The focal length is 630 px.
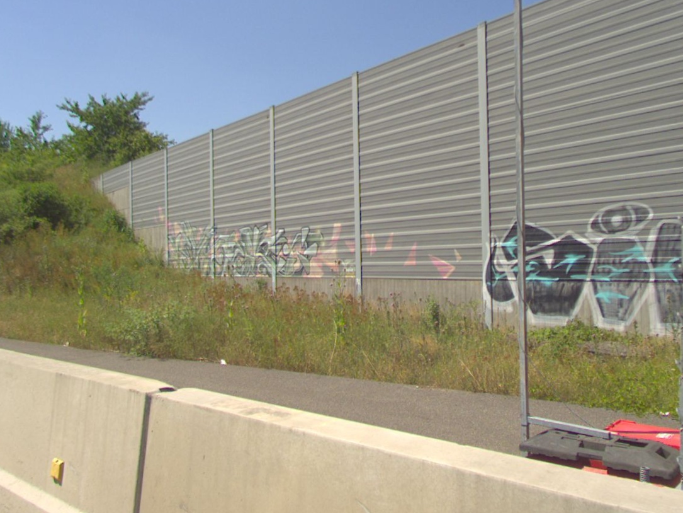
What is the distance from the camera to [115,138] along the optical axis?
40724mm

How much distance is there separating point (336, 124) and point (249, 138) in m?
4.53

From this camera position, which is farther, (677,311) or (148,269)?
(148,269)

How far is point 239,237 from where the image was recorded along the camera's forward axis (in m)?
20.4

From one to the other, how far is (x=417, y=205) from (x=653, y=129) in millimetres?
5255

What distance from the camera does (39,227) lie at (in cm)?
2558

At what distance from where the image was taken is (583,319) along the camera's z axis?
426 inches

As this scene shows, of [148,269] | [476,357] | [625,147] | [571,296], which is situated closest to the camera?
[476,357]

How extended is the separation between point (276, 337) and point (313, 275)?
7.41m

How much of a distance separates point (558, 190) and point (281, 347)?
580cm

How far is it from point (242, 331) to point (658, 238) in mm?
6722

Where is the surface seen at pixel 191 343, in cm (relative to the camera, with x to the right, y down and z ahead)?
(-245, 139, 1025)

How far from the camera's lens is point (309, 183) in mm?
17215

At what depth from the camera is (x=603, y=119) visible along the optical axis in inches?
414

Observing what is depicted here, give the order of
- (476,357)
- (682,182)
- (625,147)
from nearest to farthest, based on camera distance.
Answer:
(476,357)
(682,182)
(625,147)

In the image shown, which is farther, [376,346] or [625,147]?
[625,147]

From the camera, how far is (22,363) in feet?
32.5

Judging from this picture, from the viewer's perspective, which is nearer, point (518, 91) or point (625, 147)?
point (518, 91)

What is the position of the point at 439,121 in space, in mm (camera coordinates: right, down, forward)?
(2081, -2792, 13423)

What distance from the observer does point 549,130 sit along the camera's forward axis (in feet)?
37.0

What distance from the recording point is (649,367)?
840 cm

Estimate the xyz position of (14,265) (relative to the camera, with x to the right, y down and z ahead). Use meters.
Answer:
(-11.37, 0.29, 21.80)

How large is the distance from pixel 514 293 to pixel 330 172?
6497 mm
